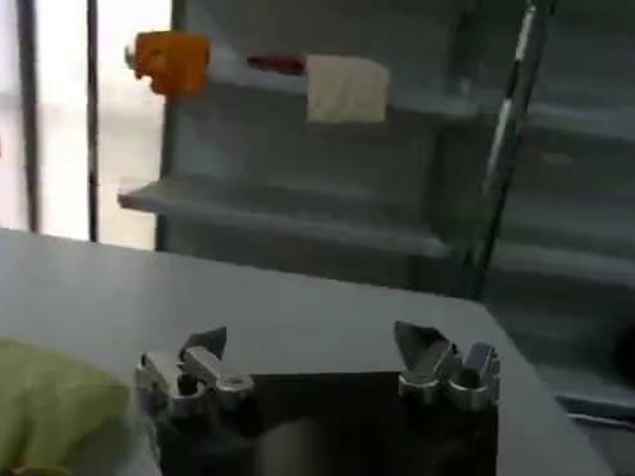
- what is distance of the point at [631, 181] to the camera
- roughly 1.37 metres
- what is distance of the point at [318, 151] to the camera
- roughly 1.49 metres
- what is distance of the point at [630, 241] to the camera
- roughly 1.42 metres
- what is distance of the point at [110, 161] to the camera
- roughly 1.78 metres
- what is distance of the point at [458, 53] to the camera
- roughly 1.37 metres
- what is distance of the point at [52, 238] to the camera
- roughly 0.64 metres
